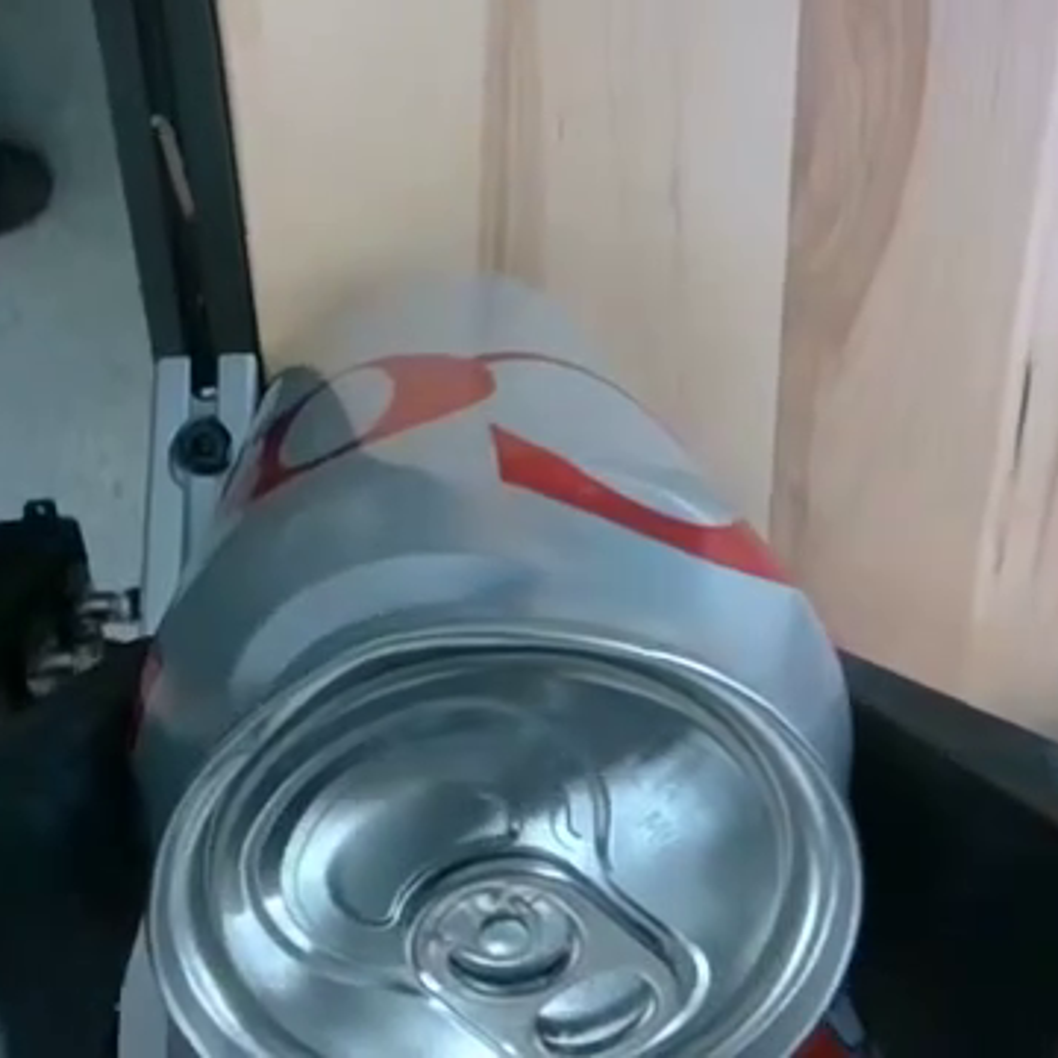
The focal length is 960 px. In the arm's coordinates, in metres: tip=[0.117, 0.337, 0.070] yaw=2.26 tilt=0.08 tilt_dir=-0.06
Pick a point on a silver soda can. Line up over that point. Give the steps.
Silver soda can: pixel (492, 792)
Going straight down, the gripper lands at: (493, 689)
Gap right in the picture ≈ -0.001 m
Gap up in the picture ≈ 0.013 m (measured parallel to the ground, though from here the point appears below the landing spot)
Picture right, in the arm's axes = (cos(yaw), sin(yaw)) = (cos(2.26), sin(2.26)) = (-0.636, 0.772)
Picture up, in the arm's axes = (-sin(yaw), cos(yaw)) = (-0.772, -0.636)
Move = gap right × picture right + gap up × picture up = -0.001 × (-0.636, 0.772) + 0.013 × (-0.772, -0.636) = (-0.009, -0.009) m
New position = tip + move = (0.117, 0.337) + (-0.009, -0.009) = (0.108, 0.328) m
Distance to move = √((-0.009)² + (-0.009)²) = 0.013 m
Lined up before moving (within 0.02 m)? 0.013 < 0.02, so yes
